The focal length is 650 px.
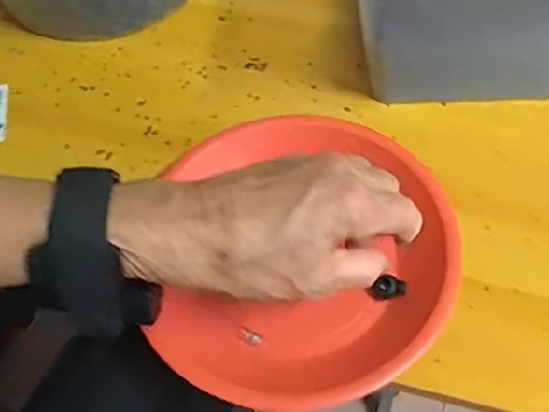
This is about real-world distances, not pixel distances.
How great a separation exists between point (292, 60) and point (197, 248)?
27.3cm

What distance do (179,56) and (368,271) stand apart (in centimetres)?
28.4

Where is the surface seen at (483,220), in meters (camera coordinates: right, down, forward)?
(0.139, 0.009, 0.421)

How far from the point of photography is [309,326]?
0.40 metres

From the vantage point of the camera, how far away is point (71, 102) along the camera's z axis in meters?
0.51

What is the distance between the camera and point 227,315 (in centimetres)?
39.4

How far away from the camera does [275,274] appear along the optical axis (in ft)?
0.95

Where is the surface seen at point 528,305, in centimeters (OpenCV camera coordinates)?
(15.8, 6.1, 39.3)

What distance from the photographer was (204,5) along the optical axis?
1.834ft

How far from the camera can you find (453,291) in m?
0.37

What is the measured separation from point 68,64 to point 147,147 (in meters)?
0.11

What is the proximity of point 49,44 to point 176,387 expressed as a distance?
0.972 feet

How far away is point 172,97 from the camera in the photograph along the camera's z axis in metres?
0.51

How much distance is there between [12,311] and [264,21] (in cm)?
56.2

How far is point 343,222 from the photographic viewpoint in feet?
0.96

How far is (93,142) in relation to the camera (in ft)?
1.59

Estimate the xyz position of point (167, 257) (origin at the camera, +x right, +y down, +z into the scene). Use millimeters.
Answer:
(-44, 21, 279)
